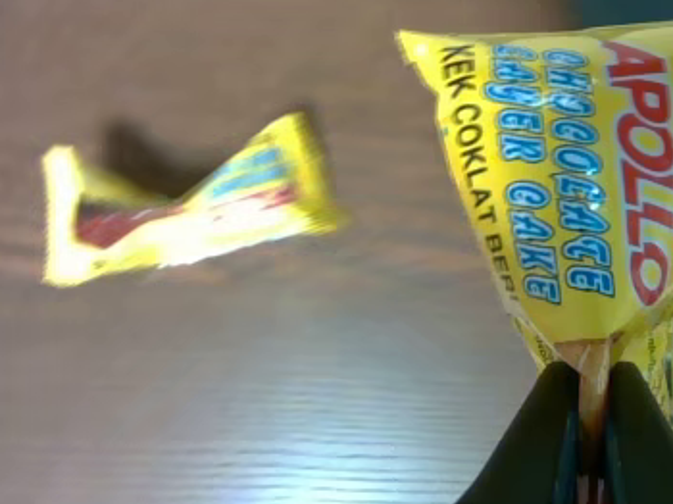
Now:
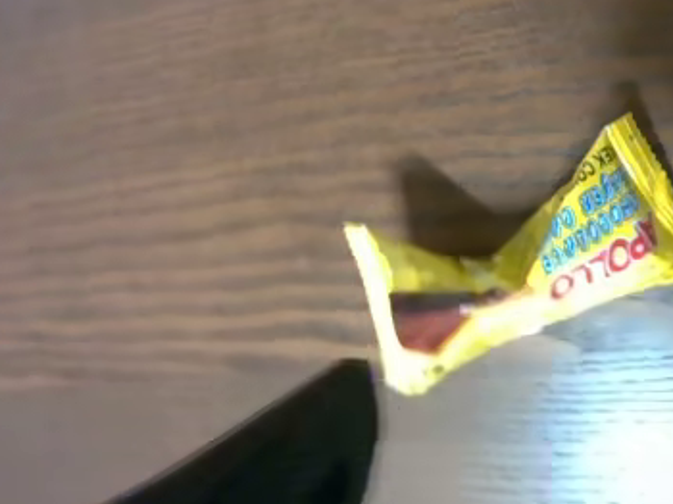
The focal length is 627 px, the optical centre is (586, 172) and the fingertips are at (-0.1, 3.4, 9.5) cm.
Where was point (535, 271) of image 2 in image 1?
[200, 196]
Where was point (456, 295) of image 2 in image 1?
[134, 208]
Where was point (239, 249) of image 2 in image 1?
out of view
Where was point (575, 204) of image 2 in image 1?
[241, 160]
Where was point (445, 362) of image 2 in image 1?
[107, 258]
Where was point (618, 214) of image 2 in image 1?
[272, 174]
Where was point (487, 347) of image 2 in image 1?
[150, 259]
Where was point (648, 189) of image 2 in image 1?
[300, 165]
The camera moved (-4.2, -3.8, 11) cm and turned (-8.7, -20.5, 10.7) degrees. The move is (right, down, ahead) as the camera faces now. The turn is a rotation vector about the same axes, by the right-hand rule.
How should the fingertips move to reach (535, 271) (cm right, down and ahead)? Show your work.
In image 1: (200, 196)
Lens distortion: small
Corrected for the turn = (200, 196) rotated by (8.7, 20.5, -10.7) degrees = (463, 146)
Parallax in y = 146 − 271 = -125 px
Pixels from centre = 146 − 172 = -26 px
Depth = (focal length × move down − pixels from centre × move ahead) ÷ parallax = (627 × (-3.8) − (-26) × 11) ÷ (-125) = (-2382.6 − (-286)) ÷ (-125) = -2096.6 ÷ (-125) = 16.8 cm
Right of the camera = (x − centre x) × depth ÷ focal length = (535 − 586) × 16.8 ÷ 627 = -1.4 cm
Down from the camera = (y − centre y) × depth ÷ focal length = (271 − 172) × 16.8 ÷ 627 = 2.7 cm
From the fingertips = (right, down, depth) − fingertips = (-1.4, 2.7, 16.8) − (-0.1, 3.4, 9.5) = (-1.3, -0.7, 7.3) cm
Between the fingers? no
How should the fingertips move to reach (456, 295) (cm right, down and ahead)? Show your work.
In image 1: (134, 208)
Lens distortion: small
Corrected for the turn = (134, 208) rotated by (8.7, 20.5, -10.7) degrees = (419, 165)
Parallax in y = 165 − 295 = -130 px
Pixels from centre = 165 − 172 = -7 px
Depth = (focal length × move down − pixels from centre × move ahead) ÷ parallax = (627 × (-3.8) − (-7) × 11) ÷ (-130) = (-2382.6 − (-77)) ÷ (-130) = -2305.6 ÷ (-130) = 17.7 cm
Right of the camera = (x − centre x) × depth ÷ focal length = (456 − 586) × 17.7 ÷ 627 = -3.7 cm
Down from the camera = (y − centre y) × depth ÷ focal length = (295 − 172) × 17.7 ÷ 627 = 3.5 cm
From the fingertips = (right, down, depth) − fingertips = (-3.7, 3.5, 17.7) − (-0.1, 3.4, 9.5) = (-3.6, 0.1, 8.2) cm
Between the fingers? no
